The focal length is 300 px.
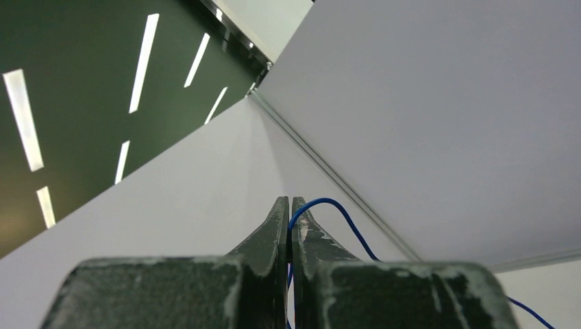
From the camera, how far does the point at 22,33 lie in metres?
1.433

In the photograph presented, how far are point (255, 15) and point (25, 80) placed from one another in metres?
1.529

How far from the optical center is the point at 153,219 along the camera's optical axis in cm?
71.3

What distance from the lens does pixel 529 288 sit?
0.762m

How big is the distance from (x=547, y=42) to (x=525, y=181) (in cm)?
34.8

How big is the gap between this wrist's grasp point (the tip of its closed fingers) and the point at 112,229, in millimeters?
670

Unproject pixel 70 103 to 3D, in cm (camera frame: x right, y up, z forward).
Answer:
(-147.2, 40.3, 192.1)

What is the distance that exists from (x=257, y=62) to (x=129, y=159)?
1624mm

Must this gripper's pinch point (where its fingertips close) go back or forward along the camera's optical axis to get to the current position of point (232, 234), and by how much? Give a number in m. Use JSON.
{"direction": "forward", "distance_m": 0.642}

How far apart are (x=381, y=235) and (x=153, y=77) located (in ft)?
7.002

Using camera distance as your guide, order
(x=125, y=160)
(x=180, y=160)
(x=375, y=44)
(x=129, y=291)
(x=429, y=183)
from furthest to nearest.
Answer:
(x=125, y=160)
(x=429, y=183)
(x=180, y=160)
(x=375, y=44)
(x=129, y=291)

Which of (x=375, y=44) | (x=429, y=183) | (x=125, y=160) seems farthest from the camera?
(x=125, y=160)

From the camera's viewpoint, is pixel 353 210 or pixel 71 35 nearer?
pixel 353 210

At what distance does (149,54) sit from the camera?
2.129 meters

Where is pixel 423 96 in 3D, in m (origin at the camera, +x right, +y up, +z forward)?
(0.339, 0.181, 0.781)

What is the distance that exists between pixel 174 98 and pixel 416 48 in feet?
8.174

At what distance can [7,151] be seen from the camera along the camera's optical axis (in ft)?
5.946

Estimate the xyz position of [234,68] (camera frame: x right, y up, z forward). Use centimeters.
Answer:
(-65.5, 104.1, 319.0)

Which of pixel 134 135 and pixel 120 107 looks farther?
pixel 134 135

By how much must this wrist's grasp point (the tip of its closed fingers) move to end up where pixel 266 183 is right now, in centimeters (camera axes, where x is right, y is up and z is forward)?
(-8.7, -3.8, 77.7)

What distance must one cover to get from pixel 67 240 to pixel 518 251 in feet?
3.885

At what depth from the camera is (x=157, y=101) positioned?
2.585 metres

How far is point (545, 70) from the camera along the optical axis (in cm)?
62.0

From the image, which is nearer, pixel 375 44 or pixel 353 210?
pixel 375 44

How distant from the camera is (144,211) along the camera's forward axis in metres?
0.712

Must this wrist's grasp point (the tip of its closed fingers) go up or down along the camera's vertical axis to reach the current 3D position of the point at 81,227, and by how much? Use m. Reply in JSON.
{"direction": "down", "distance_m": 0.118}

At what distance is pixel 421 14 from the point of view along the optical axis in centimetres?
67.7
